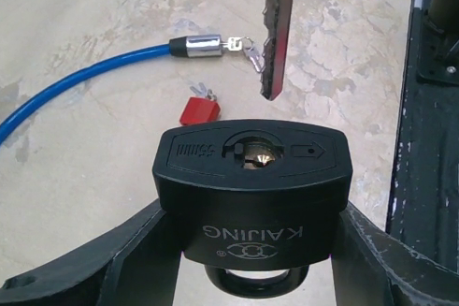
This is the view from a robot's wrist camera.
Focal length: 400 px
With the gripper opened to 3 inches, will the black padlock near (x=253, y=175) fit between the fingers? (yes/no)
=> yes
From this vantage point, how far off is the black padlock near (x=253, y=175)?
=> 4.3 inches
